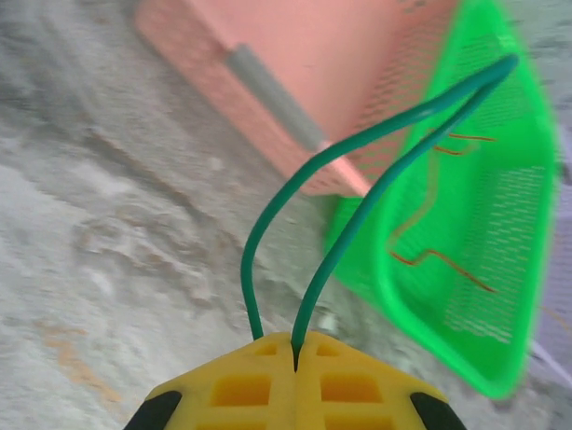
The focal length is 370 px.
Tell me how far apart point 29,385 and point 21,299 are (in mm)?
48

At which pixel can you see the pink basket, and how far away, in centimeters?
(360, 48), 39.2 centimeters

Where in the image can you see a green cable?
(485, 76)

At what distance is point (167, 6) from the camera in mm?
208

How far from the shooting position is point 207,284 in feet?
0.894

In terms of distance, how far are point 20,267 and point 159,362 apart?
4.09 inches

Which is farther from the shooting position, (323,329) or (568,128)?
(568,128)

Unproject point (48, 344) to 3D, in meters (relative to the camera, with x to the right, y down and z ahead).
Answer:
(-0.138, 0.075, 0.211)

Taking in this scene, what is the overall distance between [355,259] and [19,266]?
22.7 cm

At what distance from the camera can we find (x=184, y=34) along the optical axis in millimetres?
220

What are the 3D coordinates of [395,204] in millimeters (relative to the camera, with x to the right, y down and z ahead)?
(77, -7, 258)

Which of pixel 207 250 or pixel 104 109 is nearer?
pixel 104 109

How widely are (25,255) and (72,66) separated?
0.390 feet

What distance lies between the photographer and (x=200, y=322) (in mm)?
267

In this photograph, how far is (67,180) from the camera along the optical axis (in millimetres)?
223

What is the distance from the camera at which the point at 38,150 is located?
215mm

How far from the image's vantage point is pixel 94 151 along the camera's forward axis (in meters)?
0.234

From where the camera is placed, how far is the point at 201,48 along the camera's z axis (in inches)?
8.67

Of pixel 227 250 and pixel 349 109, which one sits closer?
pixel 227 250
